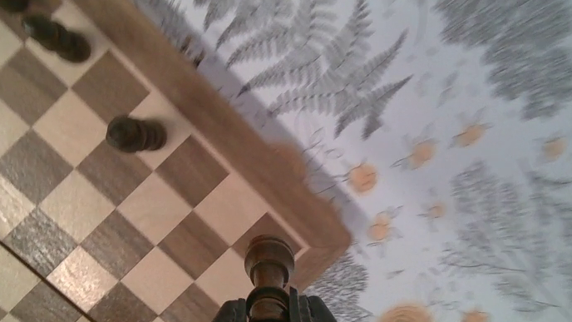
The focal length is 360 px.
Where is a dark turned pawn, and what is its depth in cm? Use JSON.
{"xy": [63, 42], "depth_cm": 16.2}
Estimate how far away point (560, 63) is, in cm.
23.6
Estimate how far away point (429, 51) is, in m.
0.227
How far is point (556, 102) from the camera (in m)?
0.240
